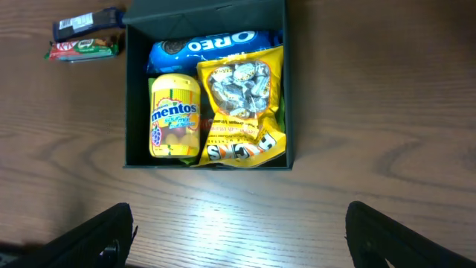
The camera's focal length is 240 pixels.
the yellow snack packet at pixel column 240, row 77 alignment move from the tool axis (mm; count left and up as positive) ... -4, 13
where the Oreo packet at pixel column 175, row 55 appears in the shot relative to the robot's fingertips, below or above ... above
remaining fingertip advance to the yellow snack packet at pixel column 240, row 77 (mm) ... 209
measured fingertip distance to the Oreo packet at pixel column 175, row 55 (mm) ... 273
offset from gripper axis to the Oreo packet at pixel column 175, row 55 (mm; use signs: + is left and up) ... 81, 32
